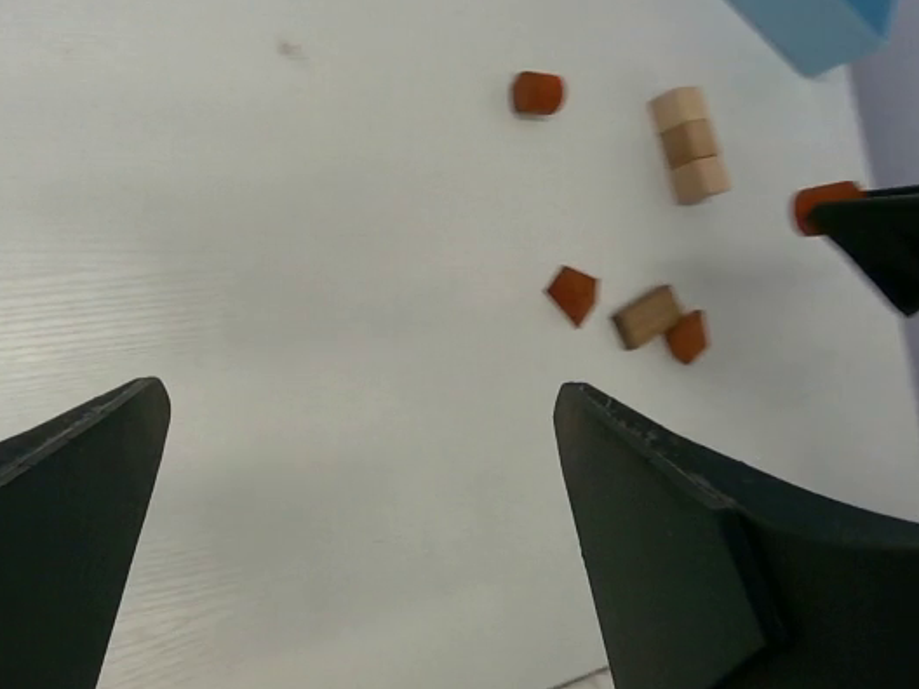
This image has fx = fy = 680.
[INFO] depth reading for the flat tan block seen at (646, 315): 51 cm.
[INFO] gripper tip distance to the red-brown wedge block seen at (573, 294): 37 cm.
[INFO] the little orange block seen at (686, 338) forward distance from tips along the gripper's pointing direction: 24 cm.
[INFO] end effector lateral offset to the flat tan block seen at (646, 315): 20 cm to the right.
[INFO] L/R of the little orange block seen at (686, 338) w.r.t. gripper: Right.
